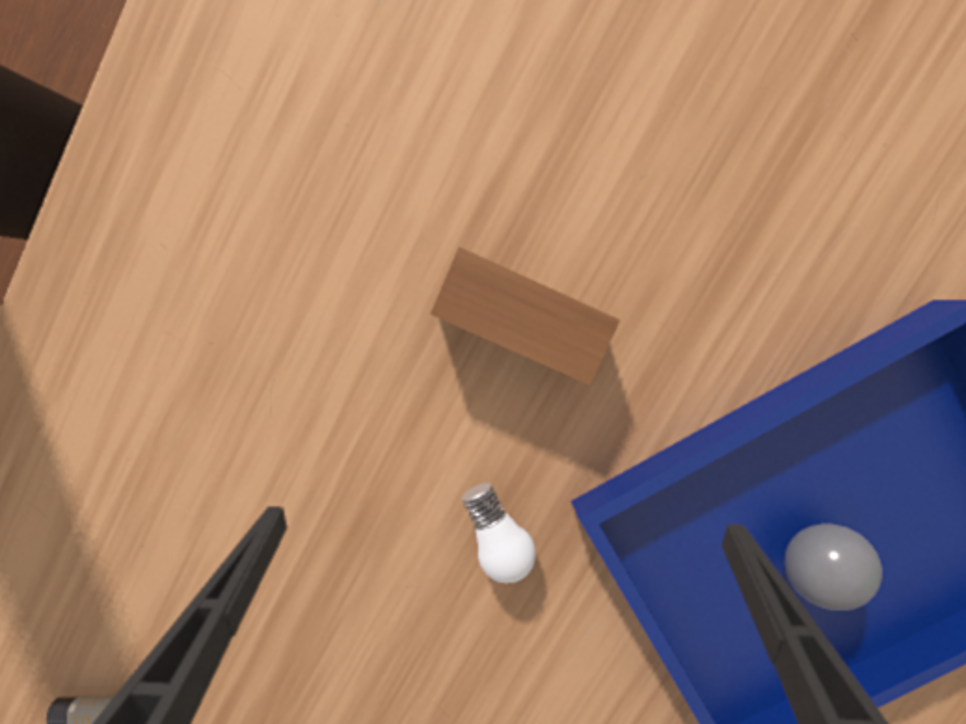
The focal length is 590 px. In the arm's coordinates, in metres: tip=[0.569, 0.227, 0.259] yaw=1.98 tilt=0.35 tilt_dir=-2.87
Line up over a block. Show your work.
Block: pixel (523, 315)
Where the gripper would land: (487, 397)
Offset right in the image: about 0.013 m
Offset up in the image: about 0.041 m
Image right, in the arm's axes = (cos(yaw), sin(yaw)) = (cos(1.98), sin(1.98)) = (-0.398, 0.917)
Image up, in the arm's axes = (-sin(yaw), cos(yaw)) = (-0.917, -0.398)
Move = offset right * image right + offset up * image up = 0.013 * (-0.398, 0.917) + 0.041 * (-0.917, -0.398) = (-0.043, -0.004) m
Goal = tip + move = (0.569, 0.227) + (-0.043, -0.004) = (0.526, 0.223) m
Length of the move = sqrt((-0.043)^2 + (-0.004)^2) = 0.043 m
Lined up before moving (within 0.02 m)? 0.043 >= 0.02, so no
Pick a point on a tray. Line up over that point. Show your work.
Tray: pixel (812, 469)
Where the gripper would land: (487, 397)
Offset right in the image: about 0.162 m
Offset up in the image: about -0.033 m
Image right, in the arm's axes = (cos(yaw), sin(yaw)) = (cos(1.98), sin(1.98)) = (-0.398, 0.917)
Image up, in the arm's axes = (-sin(yaw), cos(yaw)) = (-0.917, -0.398)
Move = offset right * image right + offset up * image up = 0.162 * (-0.398, 0.917) + (-0.033) * (-0.917, -0.398) = (-0.034, 0.162) m
Goal = tip + move = (0.569, 0.227) + (-0.034, 0.162) = (0.535, 0.389) m
Length of the move = sqrt((-0.034)^2 + 0.162^2) = 0.166 m
Lined up before moving (within 0.02 m)? 0.166 >= 0.02, so no
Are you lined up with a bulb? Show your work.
Bulb: pixel (497, 536)
Where the gripper would land: (487, 397)
Offset right in the image: about 0.006 m
Offset up in the image: about -0.062 m
Image right, in the arm's axes = (cos(yaw), sin(yaw)) = (cos(1.98), sin(1.98)) = (-0.398, 0.917)
Image up, in the arm's axes = (-sin(yaw), cos(yaw)) = (-0.917, -0.398)
Move = offset right * image right + offset up * image up = 0.006 * (-0.398, 0.917) + (-0.062) * (-0.917, -0.398) = (0.054, 0.030) m
Goal = tip + move = (0.569, 0.227) + (0.054, 0.030) = (0.623, 0.257) m
Length of the move = sqrt(0.054^2 + 0.030^2) = 0.062 m
Lined up (within 0.02 m)? 0.062 >= 0.02, so no
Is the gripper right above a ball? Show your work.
Ball: pixel (832, 566)
Where the gripper would land: (487, 397)
Offset right in the image: about 0.156 m
Offset up in the image: about -0.068 m
Image right, in the arm's axes = (cos(yaw), sin(yaw)) = (cos(1.98), sin(1.98)) = (-0.398, 0.917)
Image up, in the arm's axes = (-sin(yaw), cos(yaw)) = (-0.917, -0.398)
Move = offset right * image right + offset up * image up = 0.156 * (-0.398, 0.917) + (-0.068) * (-0.917, -0.398) = (0.000, 0.170) m
Goal = tip + move = (0.569, 0.227) + (0.000, 0.170) = (0.569, 0.397) m
Length of the move = sqrt(0.000^2 + 0.170^2) = 0.170 m
Lined up (within 0.02 m)? 0.170 >= 0.02, so no
